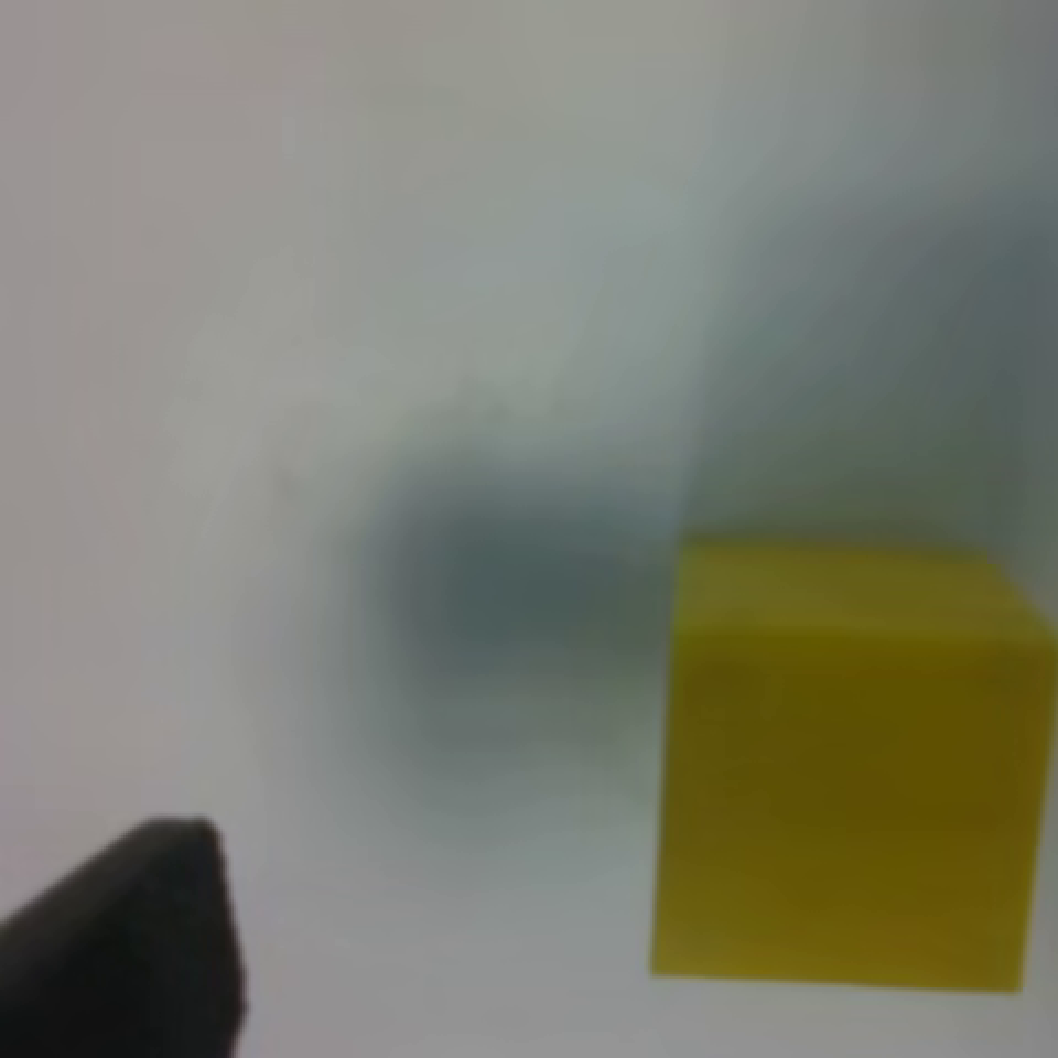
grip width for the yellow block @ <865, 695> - 4 cm
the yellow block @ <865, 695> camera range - 13 cm
